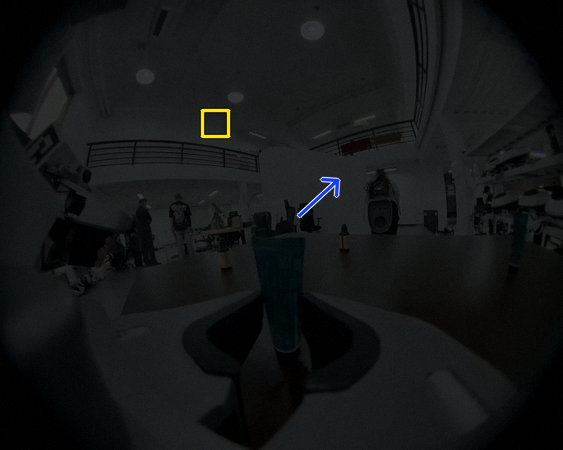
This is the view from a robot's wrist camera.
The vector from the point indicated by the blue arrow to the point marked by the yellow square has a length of 5.0 m.
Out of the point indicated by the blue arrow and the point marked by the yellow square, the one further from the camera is the point marked by the yellow square.
